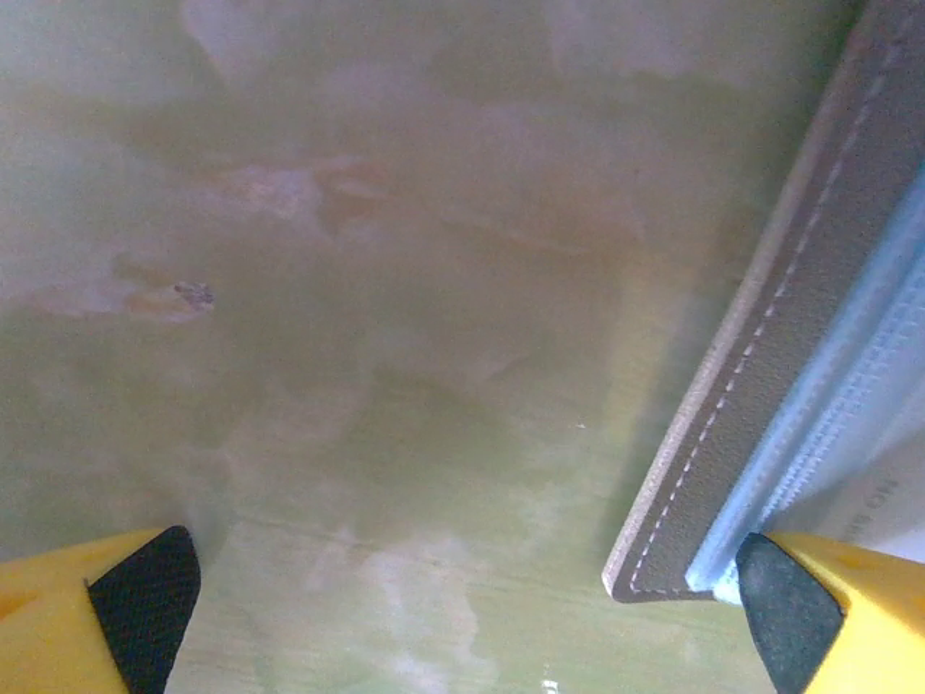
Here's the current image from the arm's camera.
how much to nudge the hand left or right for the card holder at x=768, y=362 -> 4.1 centimeters right
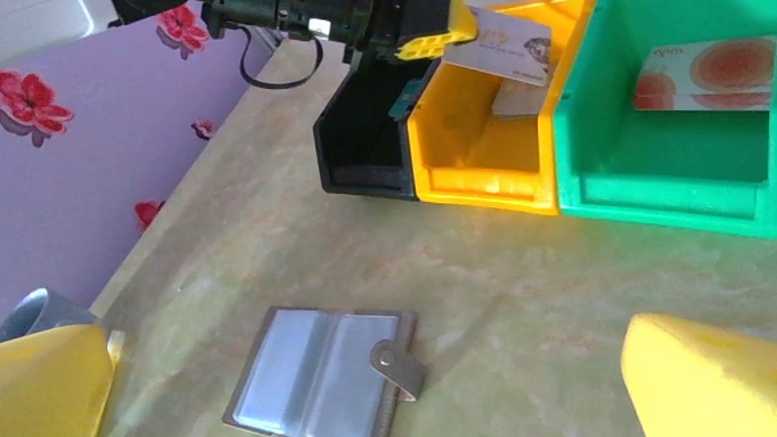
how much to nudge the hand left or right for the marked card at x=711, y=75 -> 24.7 centimeters right
